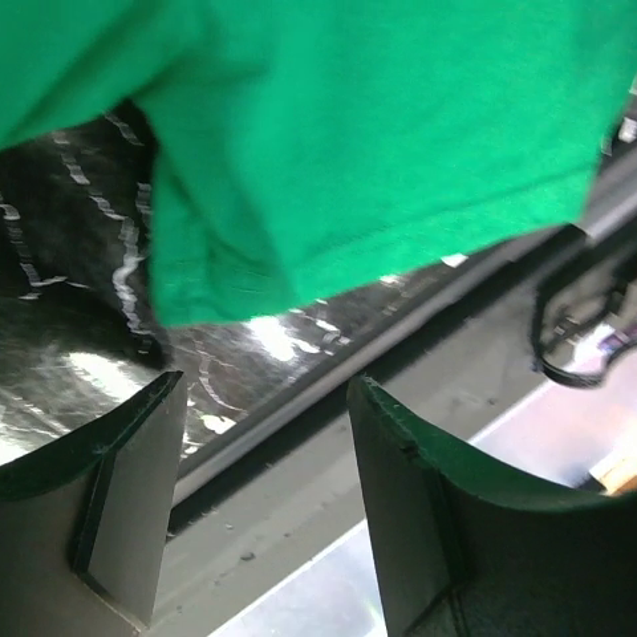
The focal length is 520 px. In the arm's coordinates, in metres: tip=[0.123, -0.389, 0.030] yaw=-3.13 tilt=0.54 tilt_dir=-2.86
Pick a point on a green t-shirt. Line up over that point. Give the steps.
Green t-shirt: at (349, 142)
Going straight down, the gripper lands at: (235, 346)
Gap right in the picture ≈ 0.032 m
Gap up in the picture ≈ 0.062 m
Picture right, in the arm's axes = (cos(yaw), sin(yaw)) = (cos(-3.13), sin(-3.13)) = (-1.000, -0.012)
Picture up, in the arm's axes = (-sin(yaw), cos(yaw)) = (0.012, -1.000)
Move = gap right · picture right + gap up · picture up = 0.032 · (-1.000, -0.012) + 0.062 · (0.012, -1.000) = (-0.031, -0.062) m
Goal = tip + move = (0.123, -0.389) + (-0.031, -0.062) = (0.092, -0.451) m
Length of the move = √((-0.031)² + (-0.062)²) = 0.069 m
Lined up before the move (within 0.02 m)? 0.069 ≥ 0.02, so no
